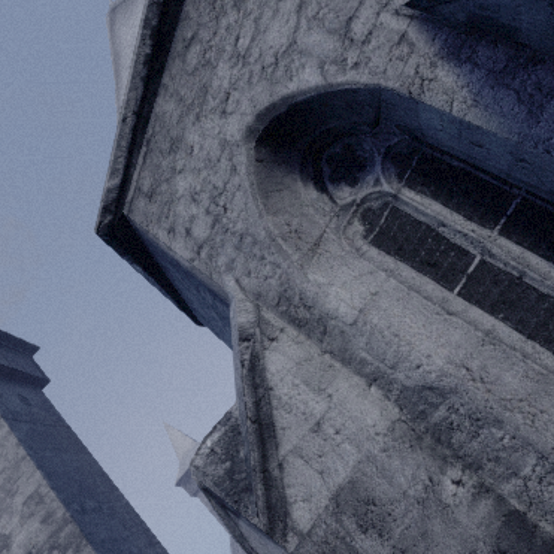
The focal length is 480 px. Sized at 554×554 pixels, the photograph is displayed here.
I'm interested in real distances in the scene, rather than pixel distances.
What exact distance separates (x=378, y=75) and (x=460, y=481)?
2.46 meters

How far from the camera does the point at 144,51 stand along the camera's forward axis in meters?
3.59

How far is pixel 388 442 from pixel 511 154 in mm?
1844

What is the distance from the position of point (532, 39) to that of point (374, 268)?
162cm

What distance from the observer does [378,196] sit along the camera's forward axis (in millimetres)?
3519

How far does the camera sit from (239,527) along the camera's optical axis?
10.0 ft

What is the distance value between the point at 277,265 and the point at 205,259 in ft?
2.27

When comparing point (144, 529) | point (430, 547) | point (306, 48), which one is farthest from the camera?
point (144, 529)

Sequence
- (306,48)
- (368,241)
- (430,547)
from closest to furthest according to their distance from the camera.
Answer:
(430,547), (306,48), (368,241)

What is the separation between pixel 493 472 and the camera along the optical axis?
119 inches

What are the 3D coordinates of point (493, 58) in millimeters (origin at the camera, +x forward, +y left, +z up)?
(2515, -1109, 1141)

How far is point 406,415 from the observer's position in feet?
10.6

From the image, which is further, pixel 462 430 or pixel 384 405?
pixel 384 405

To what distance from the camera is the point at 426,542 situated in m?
2.82

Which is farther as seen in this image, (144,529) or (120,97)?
(144,529)

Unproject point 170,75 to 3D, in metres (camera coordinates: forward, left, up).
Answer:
(3.68, 0.86, 1.64)

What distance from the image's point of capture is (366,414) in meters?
3.23

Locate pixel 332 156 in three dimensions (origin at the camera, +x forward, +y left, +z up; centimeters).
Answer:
(364, -41, 94)

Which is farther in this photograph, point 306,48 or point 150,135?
point 150,135

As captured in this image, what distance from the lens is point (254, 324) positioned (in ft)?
11.6

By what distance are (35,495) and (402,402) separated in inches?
422

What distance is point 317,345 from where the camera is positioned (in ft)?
11.4

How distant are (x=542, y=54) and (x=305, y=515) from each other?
8.90 feet
